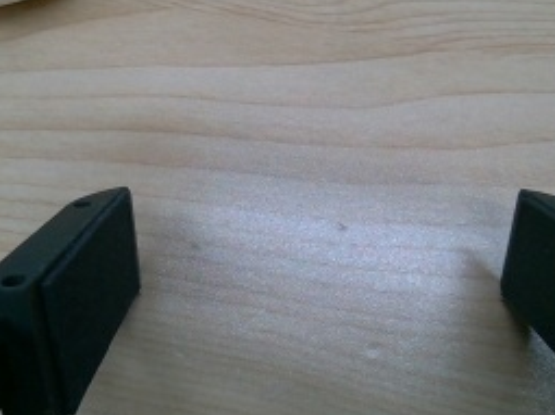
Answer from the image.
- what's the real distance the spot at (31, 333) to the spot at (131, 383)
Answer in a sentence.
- The segment joining the spot at (31, 333) and the spot at (131, 383) has a length of 5.2 cm.
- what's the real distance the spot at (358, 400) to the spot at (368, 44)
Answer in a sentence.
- The segment joining the spot at (358, 400) and the spot at (368, 44) has a length of 10.4 cm.
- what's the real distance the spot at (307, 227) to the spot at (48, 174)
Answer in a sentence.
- The segment joining the spot at (307, 227) and the spot at (48, 174) has a length of 7.5 cm.
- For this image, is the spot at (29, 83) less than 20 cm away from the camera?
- Yes
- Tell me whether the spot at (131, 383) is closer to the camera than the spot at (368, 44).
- Yes
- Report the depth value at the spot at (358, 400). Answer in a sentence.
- From the viewpoint of this photo, the spot at (358, 400) is 10.7 cm away.
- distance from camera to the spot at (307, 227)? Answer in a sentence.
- The depth of the spot at (307, 227) is 12.4 cm.
